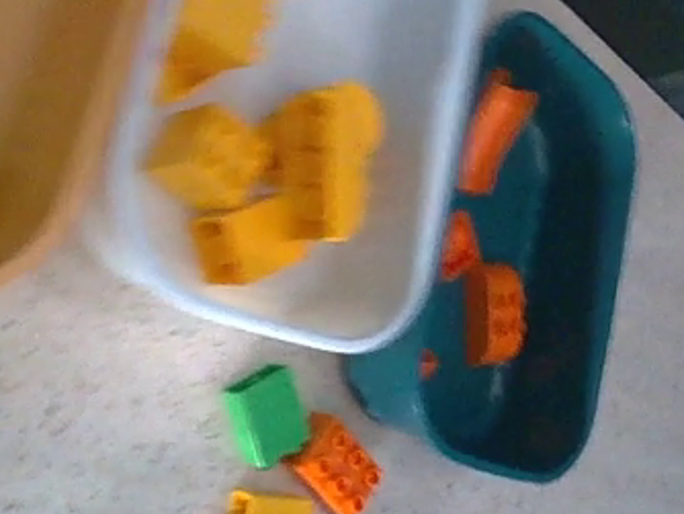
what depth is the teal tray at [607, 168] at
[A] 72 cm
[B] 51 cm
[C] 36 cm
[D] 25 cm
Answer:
B
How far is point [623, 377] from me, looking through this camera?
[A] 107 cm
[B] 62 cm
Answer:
B
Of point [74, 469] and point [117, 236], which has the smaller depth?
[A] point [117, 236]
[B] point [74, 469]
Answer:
A
